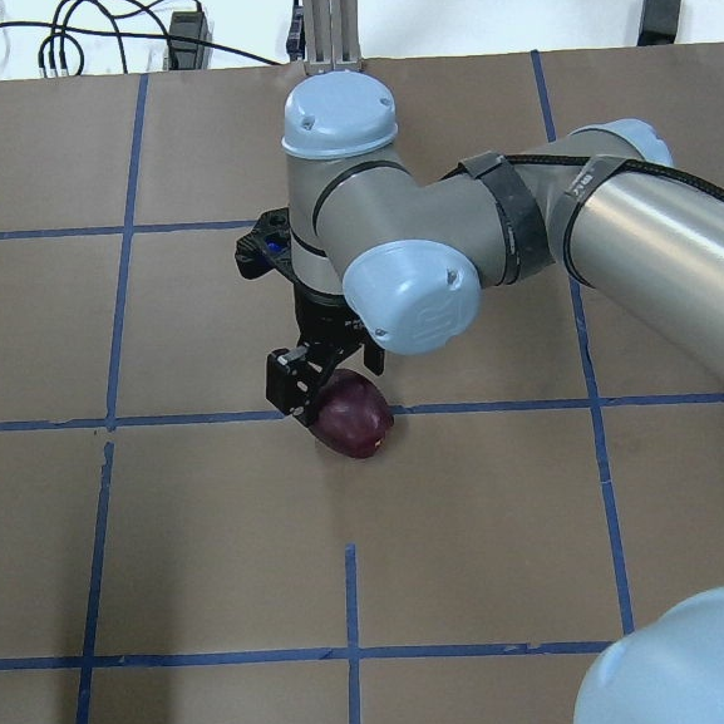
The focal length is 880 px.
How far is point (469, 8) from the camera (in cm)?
121.6
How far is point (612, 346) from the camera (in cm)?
90.0
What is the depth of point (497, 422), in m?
0.870
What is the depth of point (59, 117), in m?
1.073
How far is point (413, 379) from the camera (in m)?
0.896
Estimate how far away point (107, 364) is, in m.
0.922
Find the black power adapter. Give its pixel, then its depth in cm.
(661, 5), 117.0 cm
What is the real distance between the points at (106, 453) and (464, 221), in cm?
48.2
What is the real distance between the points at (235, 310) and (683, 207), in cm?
56.0
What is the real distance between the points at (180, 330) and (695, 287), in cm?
61.4
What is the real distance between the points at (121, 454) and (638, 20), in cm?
90.1
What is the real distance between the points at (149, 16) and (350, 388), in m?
0.720
